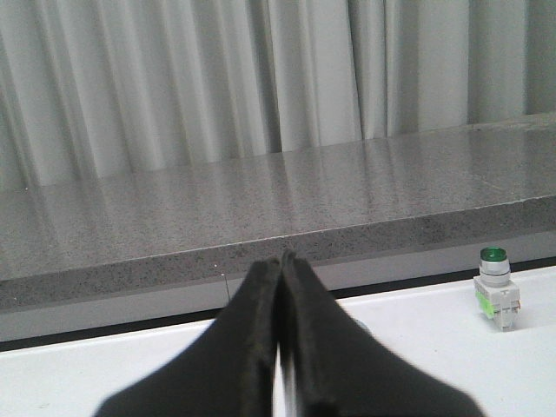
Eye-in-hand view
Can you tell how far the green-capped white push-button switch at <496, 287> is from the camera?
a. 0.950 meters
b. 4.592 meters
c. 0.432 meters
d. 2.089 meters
c. 0.432 meters
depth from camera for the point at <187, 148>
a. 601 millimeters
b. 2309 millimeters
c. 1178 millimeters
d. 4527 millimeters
c. 1178 millimeters
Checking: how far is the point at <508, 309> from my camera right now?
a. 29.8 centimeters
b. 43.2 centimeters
b. 43.2 centimeters
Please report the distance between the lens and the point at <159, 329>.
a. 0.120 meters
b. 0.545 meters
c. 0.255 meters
b. 0.545 meters
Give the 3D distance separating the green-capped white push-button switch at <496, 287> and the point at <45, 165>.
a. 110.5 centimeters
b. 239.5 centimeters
a. 110.5 centimeters
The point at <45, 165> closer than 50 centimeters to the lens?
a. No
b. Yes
a. No
